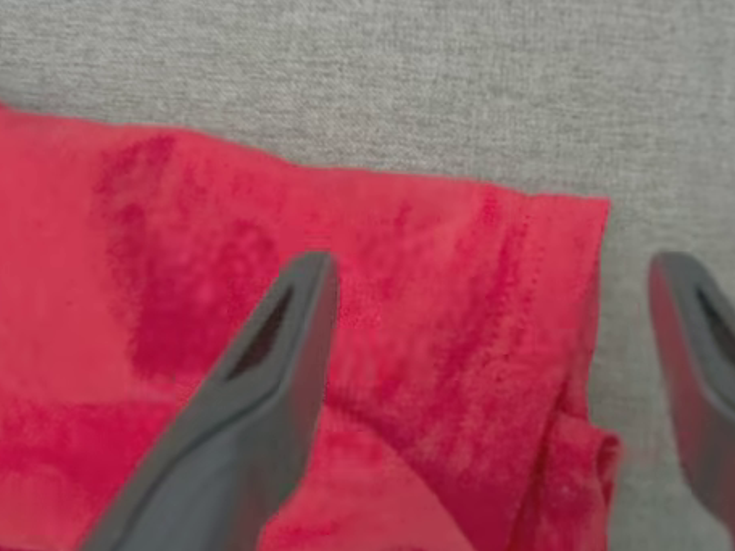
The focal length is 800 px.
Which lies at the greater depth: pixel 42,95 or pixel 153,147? pixel 42,95
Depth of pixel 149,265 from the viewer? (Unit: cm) 15.5
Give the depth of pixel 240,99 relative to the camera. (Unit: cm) 18.5
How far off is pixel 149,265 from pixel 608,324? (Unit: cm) 9.7
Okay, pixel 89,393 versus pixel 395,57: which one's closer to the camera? pixel 89,393
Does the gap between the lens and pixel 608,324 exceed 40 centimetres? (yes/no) no
